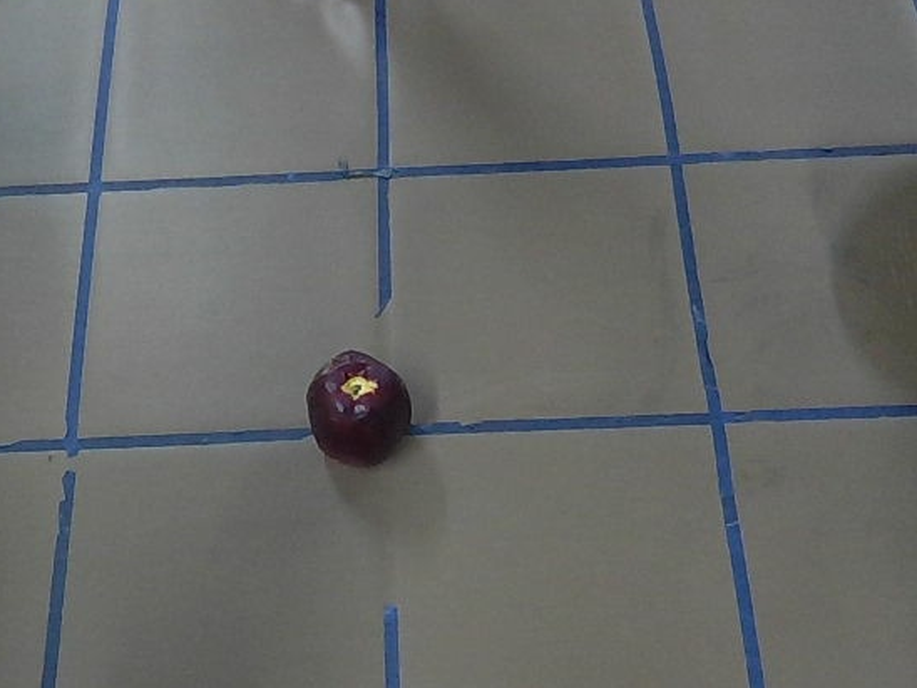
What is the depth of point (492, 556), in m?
0.838
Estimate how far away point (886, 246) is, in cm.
92.7
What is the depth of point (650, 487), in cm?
85.8
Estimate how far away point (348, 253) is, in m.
0.948
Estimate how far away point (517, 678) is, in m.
0.801
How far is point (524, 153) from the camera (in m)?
0.986
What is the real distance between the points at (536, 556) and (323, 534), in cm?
15.5
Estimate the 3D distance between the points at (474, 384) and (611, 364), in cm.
10.7
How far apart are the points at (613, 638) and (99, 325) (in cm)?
46.8
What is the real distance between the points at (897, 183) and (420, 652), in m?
0.548
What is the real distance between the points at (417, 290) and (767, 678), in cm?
39.2
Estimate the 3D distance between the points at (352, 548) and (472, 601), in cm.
9.5
